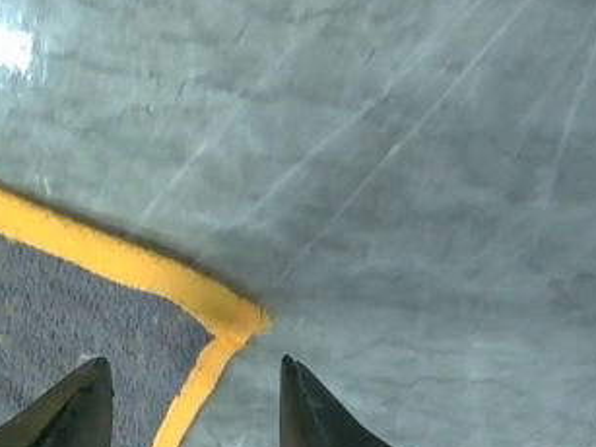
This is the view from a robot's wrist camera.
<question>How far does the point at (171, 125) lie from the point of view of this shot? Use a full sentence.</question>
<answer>As far as I can tell, the point at (171, 125) is 0.149 meters from the camera.</answer>
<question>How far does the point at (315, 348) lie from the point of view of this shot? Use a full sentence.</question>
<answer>As far as I can tell, the point at (315, 348) is 0.176 meters from the camera.</answer>
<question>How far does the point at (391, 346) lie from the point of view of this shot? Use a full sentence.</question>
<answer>As far as I can tell, the point at (391, 346) is 0.175 meters from the camera.</answer>
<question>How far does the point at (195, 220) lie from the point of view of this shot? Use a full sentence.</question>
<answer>As far as I can tell, the point at (195, 220) is 0.159 meters from the camera.</answer>
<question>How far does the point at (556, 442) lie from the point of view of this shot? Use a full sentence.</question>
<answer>As far as I can tell, the point at (556, 442) is 0.190 meters from the camera.</answer>
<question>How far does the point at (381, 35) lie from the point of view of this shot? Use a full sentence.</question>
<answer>As far as I can tell, the point at (381, 35) is 0.141 meters from the camera.</answer>
